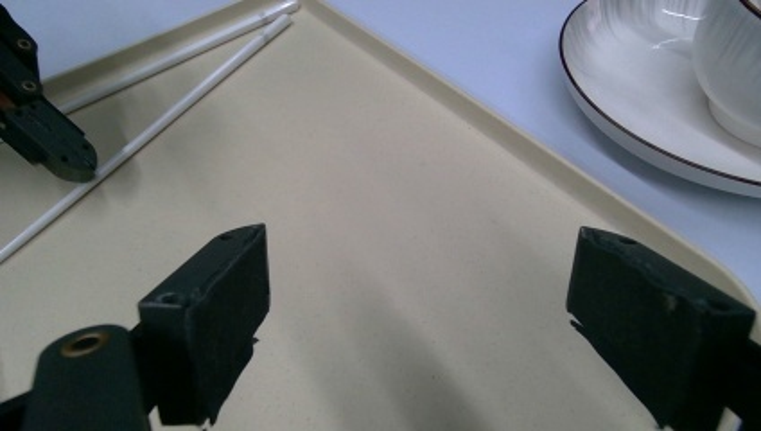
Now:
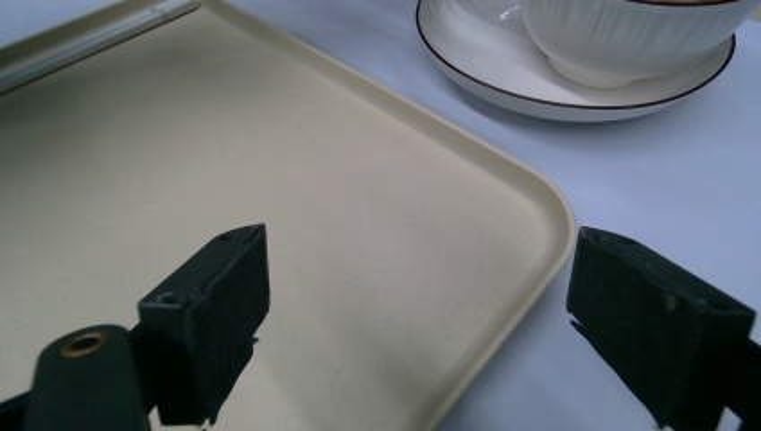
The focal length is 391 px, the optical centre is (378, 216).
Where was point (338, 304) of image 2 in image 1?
[476, 386]
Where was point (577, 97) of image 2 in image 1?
[747, 160]
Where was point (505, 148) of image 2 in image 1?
[659, 215]
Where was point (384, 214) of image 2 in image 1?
[524, 282]
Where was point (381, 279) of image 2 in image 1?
[524, 362]
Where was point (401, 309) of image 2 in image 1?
[548, 404]
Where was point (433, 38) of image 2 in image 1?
[577, 74]
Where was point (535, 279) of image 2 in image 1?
hidden
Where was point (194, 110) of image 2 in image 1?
[309, 129]
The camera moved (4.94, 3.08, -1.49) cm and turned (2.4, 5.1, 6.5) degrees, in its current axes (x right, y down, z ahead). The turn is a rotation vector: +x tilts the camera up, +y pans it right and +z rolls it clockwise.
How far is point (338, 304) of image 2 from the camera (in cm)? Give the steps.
In image 1: (476, 386)
Lens distortion: small
With the camera's turn undone = (476, 386) rotated by (-2.4, -5.1, -6.5) degrees = (461, 392)
Shift in x = 461 - 338 = 123 px
Pixels from centre = 461 - 378 = 83 px
Depth = (focal length * move right - pixels from centre * move ahead) / shift = (391 * 4.94 - 83 * (-1.49)) / 123 = (1931.54 - (-123.67)) / 123 = 2055.21 / 123 = 16.7 cm
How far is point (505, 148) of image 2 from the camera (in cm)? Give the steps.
In image 1: (659, 215)
Lens distortion: small
With the camera's turn undone = (659, 215) rotated by (-2.4, -5.1, -6.5) degrees = (608, 203)
Shift in x = 608 - 505 = 103 px
Pixels from centre = 608 - 378 = 230 px
Depth = (focal length * move right - pixels from centre * move ahead) / shift = (391 * 4.94 - 230 * (-1.49)) / 103 = (1931.54 - (-342.7)) / 103 = 2274.24 / 103 = 22.1 cm
